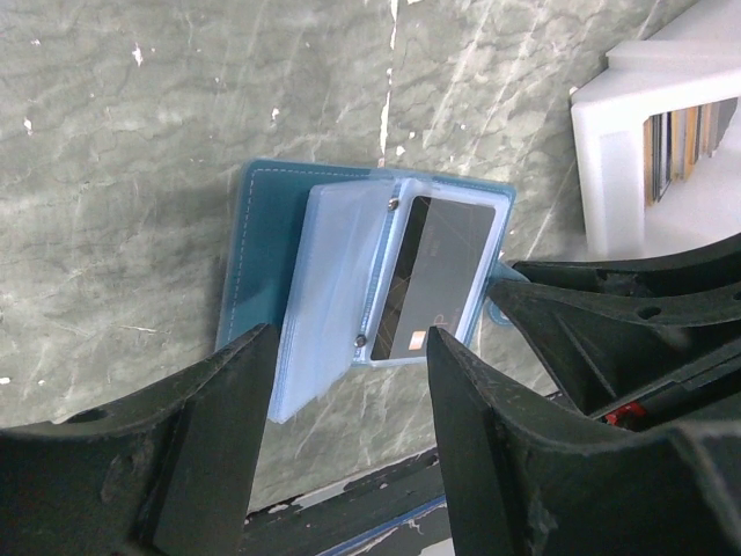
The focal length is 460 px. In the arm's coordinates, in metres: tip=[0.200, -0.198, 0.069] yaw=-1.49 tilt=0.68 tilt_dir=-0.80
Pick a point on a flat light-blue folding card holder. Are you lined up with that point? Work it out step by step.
Flat light-blue folding card holder: at (261, 248)
Spot straight below the gripper: (326, 295)
Error right in the picture ≈ -0.021 m
Error up in the picture ≈ 0.022 m
Picture right, in the arm's axes = (cos(yaw), sin(yaw)) = (cos(-1.49), sin(-1.49)) = (0.081, -0.997)
Picture up, in the arm's axes = (-sin(yaw), cos(yaw)) = (0.997, 0.081)
Move = error right * picture right + error up * picture up = -0.021 * (0.081, -0.997) + 0.022 * (0.997, 0.081) = (0.020, 0.023) m
New position = tip + move = (0.200, -0.198) + (0.020, 0.023) = (0.220, -0.175) m
Distance to move = sqrt(0.020^2 + 0.023^2) = 0.030 m
Lined up (within 0.02 m)? 0.030 >= 0.02, so no
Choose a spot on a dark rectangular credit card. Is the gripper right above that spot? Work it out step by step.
Dark rectangular credit card: at (434, 279)
Spot straight below the gripper: (326, 295)
Error right in the picture ≈ 0.068 m
Error up in the picture ≈ -0.019 m, after correcting for the viewing angle (in raw pixels, the point is above the landing spot)
Picture right, in the arm's axes = (cos(yaw), sin(yaw)) = (cos(-1.49), sin(-1.49)) = (0.081, -0.997)
Picture up, in the arm's axes = (-sin(yaw), cos(yaw)) = (0.997, 0.081)
Move = error right * picture right + error up * picture up = 0.068 * (0.081, -0.997) + (-0.019) * (0.997, 0.081) = (-0.013, -0.069) m
New position = tip + move = (0.200, -0.198) + (-0.013, -0.069) = (0.187, -0.267) m
Distance to move = sqrt((-0.013)^2 + (-0.069)^2) = 0.070 m
Lined up (within 0.02 m)? 0.070 >= 0.02, so no
